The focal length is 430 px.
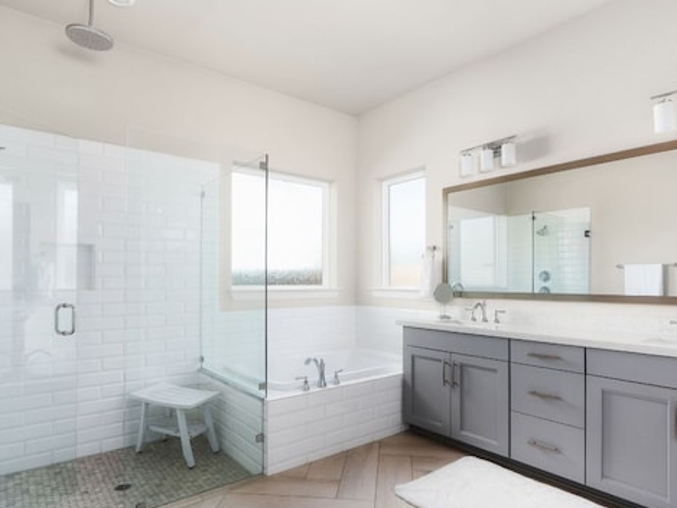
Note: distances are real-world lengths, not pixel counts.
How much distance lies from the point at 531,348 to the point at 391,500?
3.76 feet

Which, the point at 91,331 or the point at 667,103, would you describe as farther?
the point at 91,331

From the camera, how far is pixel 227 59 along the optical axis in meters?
3.33

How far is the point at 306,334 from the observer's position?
389cm

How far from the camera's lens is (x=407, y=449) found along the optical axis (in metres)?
2.86

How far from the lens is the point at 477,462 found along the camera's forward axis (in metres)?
2.61

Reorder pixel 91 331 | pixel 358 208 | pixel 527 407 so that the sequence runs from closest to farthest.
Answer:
pixel 527 407
pixel 91 331
pixel 358 208

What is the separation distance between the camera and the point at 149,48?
3178 mm

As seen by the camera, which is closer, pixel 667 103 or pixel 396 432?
pixel 667 103

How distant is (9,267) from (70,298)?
359mm

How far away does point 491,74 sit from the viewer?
10.6 feet

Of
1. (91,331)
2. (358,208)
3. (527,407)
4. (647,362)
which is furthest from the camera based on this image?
(358,208)

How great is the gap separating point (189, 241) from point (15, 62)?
147 cm

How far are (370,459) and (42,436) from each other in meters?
2.01

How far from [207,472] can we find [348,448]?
0.92 m

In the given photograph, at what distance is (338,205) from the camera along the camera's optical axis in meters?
4.23

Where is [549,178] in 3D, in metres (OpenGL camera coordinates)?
(1.42, 0.51, -2.86)

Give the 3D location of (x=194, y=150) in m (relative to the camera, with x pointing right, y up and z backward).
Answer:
(-1.04, 0.74, -3.15)

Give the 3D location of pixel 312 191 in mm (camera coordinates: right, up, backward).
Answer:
(-250, 606, -4208)

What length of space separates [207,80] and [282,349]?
89.8 inches

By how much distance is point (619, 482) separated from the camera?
202 centimetres

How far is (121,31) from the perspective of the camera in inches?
117

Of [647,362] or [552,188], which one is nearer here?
[647,362]
